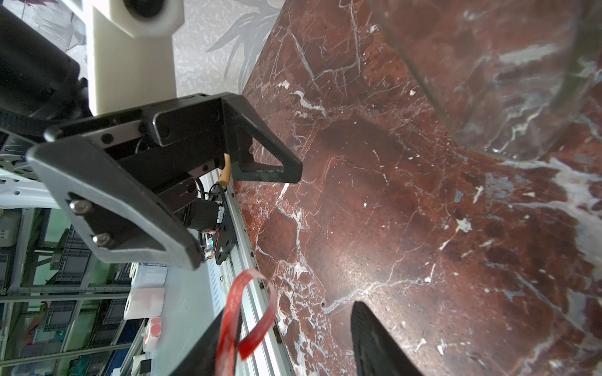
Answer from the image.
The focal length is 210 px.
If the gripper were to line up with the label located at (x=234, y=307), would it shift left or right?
Left, judging by the image.
